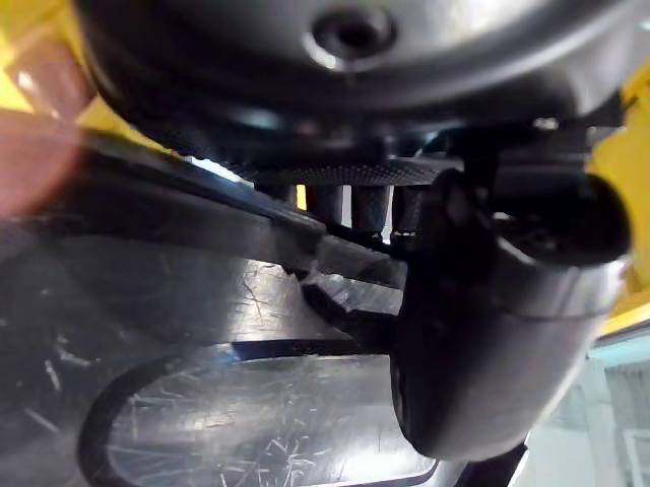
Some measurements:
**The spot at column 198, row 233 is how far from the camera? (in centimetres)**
6.6cm

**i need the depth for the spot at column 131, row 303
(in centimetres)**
6.4cm

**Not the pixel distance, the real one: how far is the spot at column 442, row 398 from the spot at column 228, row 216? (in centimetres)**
6.3cm

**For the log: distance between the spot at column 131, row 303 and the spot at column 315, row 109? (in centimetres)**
5.4cm

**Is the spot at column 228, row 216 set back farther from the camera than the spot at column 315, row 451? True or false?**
False

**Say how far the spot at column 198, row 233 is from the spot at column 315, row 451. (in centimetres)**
7.3cm

